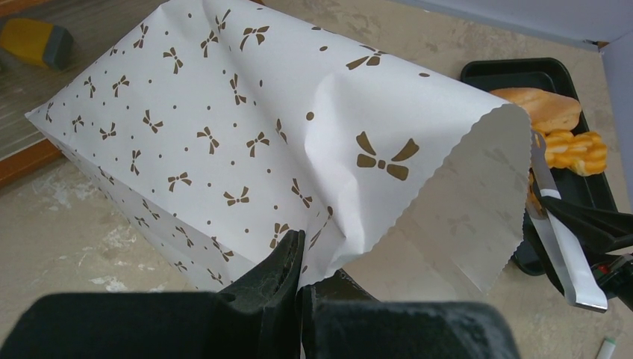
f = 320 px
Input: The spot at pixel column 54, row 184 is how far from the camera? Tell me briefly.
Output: Estimated at 13.5 inches.
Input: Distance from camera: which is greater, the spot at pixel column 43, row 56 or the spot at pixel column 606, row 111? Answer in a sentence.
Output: It's the spot at pixel column 606, row 111.
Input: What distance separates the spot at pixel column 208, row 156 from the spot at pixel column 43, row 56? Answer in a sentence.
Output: I get 10.7 inches.
